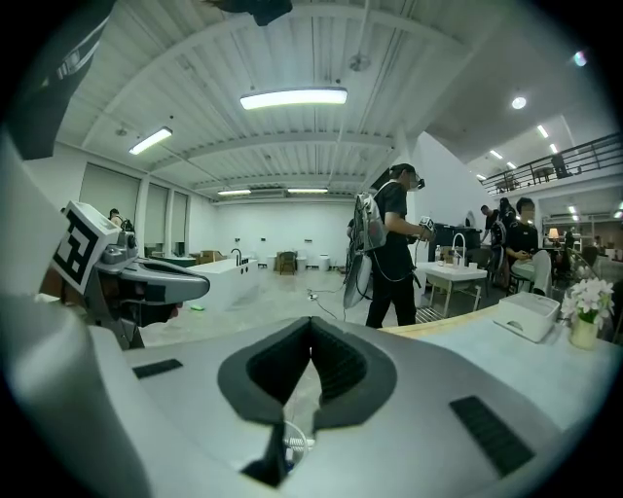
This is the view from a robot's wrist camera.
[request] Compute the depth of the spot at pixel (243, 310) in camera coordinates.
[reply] Somewhere near 188.7cm.
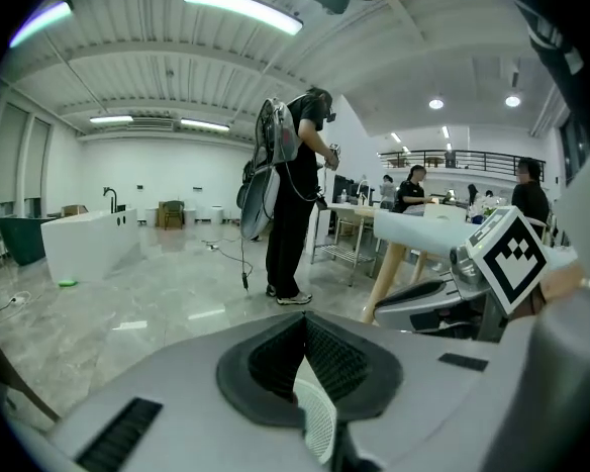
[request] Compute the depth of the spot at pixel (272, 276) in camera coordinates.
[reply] Somewhere near 115.5cm.
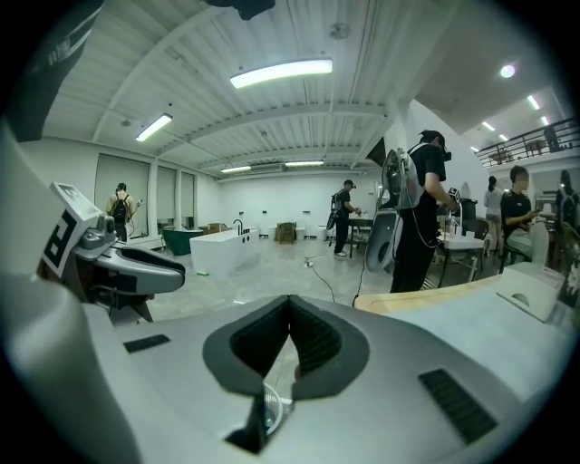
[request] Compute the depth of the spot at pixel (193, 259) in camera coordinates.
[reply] Somewhere near 204.7cm.
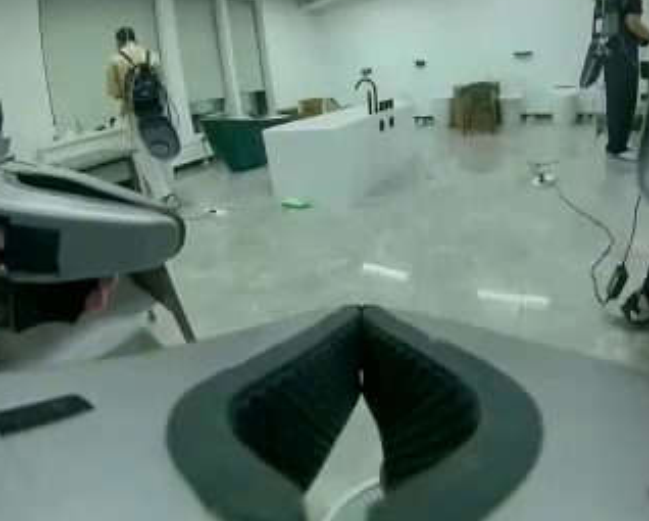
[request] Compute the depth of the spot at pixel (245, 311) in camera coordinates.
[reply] Somewhere near 134.8cm.
